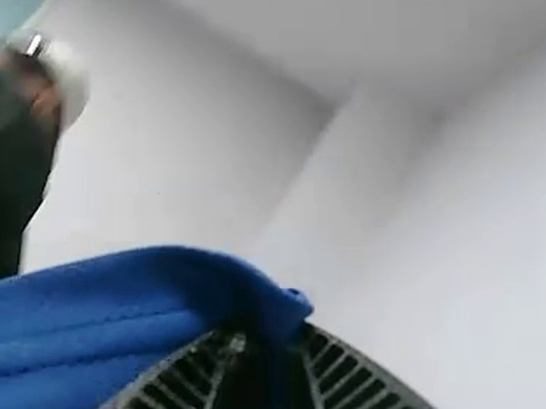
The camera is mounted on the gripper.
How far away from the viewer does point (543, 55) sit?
1.26 m

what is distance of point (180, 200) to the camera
1.81 m

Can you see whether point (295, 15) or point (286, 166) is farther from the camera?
point (286, 166)

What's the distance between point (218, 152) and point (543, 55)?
0.91 m

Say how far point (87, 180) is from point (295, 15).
0.69 m

